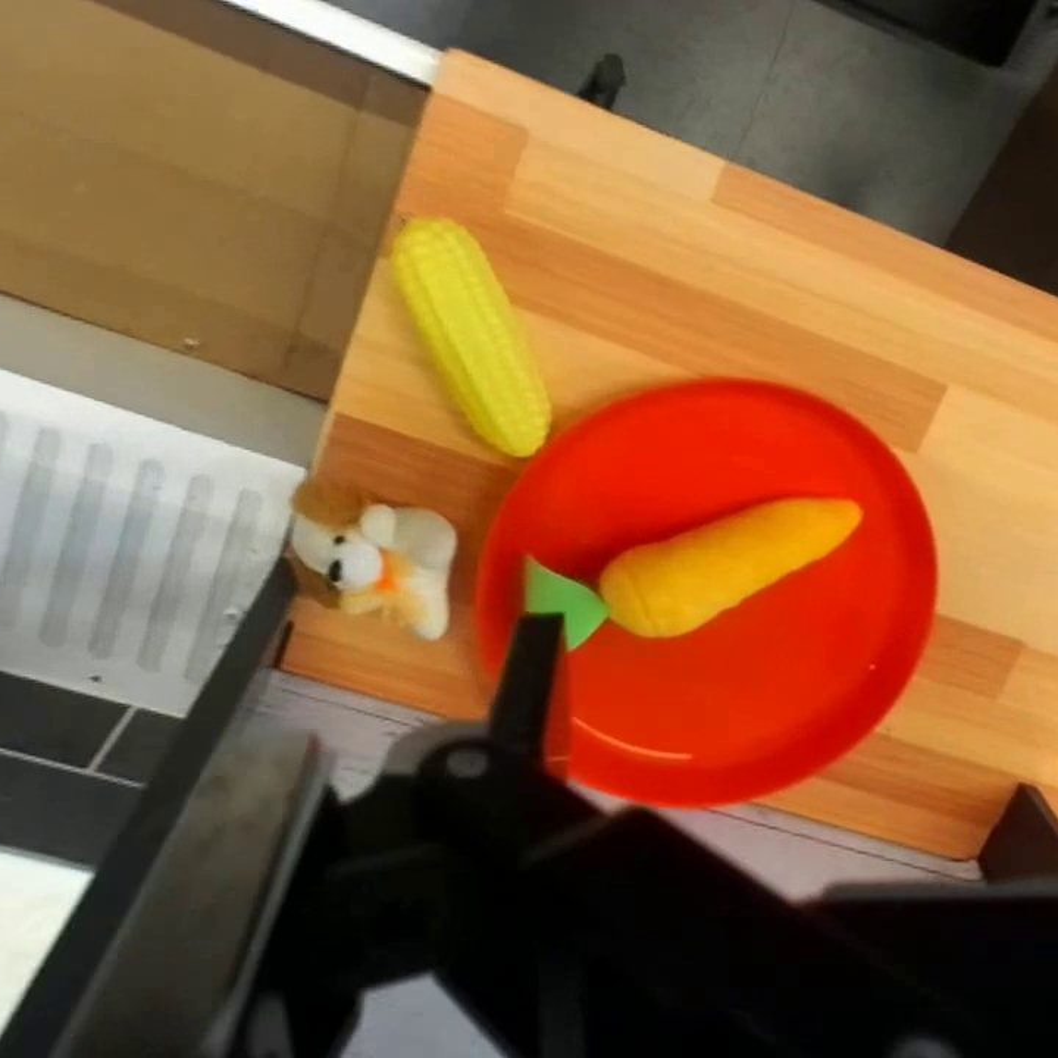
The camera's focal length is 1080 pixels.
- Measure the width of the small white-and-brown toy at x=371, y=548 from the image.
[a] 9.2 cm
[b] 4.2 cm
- [b] 4.2 cm
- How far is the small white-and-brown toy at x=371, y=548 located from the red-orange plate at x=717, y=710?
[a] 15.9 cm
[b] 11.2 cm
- [a] 15.9 cm
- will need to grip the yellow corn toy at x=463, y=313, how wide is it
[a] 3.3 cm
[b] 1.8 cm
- [a] 3.3 cm
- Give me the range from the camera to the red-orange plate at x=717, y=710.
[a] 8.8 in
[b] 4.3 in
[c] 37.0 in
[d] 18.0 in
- [d] 18.0 in
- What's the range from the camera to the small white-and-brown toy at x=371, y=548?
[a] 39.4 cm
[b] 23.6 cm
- [a] 39.4 cm
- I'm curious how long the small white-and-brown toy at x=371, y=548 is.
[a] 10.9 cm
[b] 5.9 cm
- [b] 5.9 cm
